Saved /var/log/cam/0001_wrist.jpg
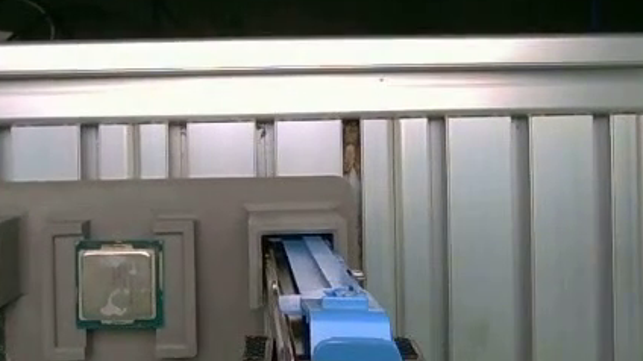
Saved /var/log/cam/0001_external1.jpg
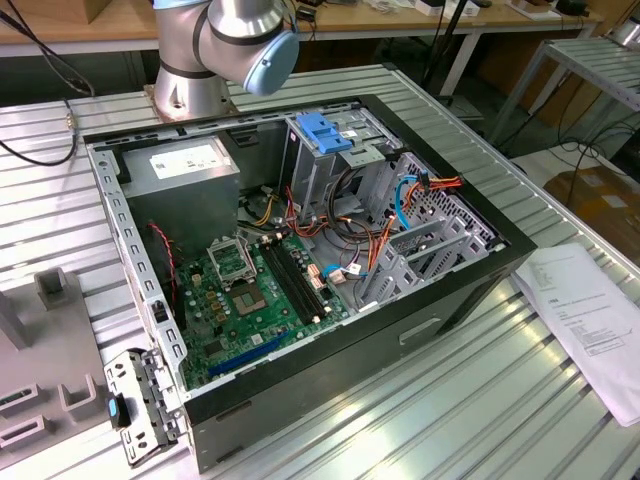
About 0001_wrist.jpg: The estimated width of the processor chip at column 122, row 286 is 36 millimetres.
